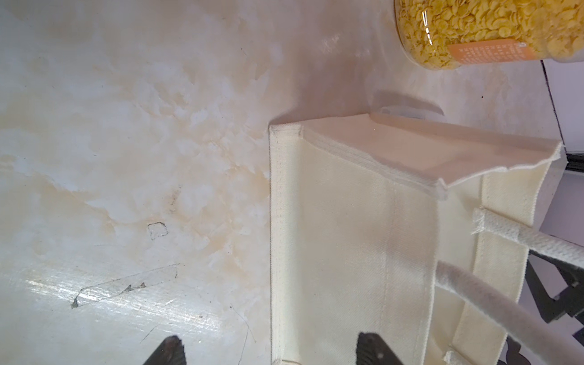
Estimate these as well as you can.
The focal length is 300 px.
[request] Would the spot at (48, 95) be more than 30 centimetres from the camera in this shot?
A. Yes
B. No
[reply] B
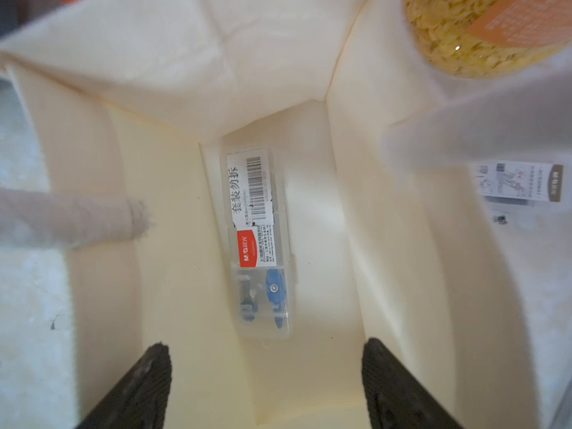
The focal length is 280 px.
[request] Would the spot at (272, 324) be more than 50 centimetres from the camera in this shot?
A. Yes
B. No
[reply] B
